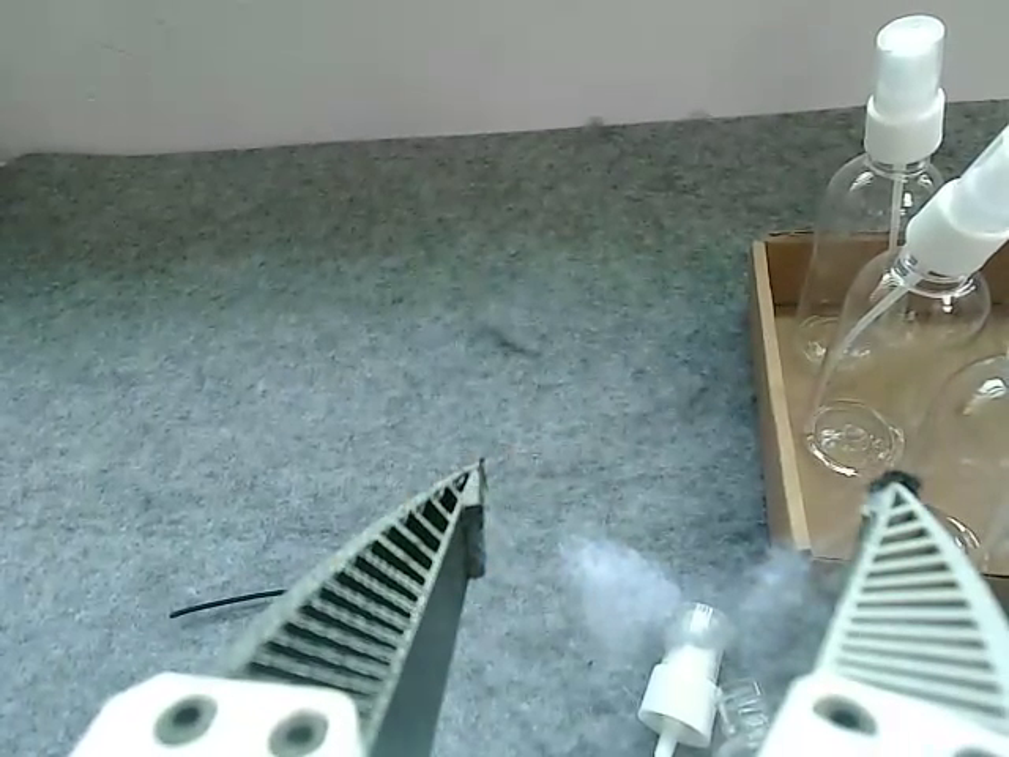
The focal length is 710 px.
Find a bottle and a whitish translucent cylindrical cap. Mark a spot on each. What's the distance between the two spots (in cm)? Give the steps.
Bottle: at (919, 303), depth ~ 21.8 cm
Whitish translucent cylindrical cap: at (905, 111), depth ~ 22.1 cm
Gap in the image plane ~ 6.0 cm
Depth gap = 22.1 - 21.8 = 0.3 cm
Distance = sqrt(gap in the image plane**2 + depth gap**2) = sqrt(6.0**2 + 0.3**2) = 6.0 cm
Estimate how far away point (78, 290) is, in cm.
43.0
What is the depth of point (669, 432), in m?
0.309
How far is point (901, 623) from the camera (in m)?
0.087
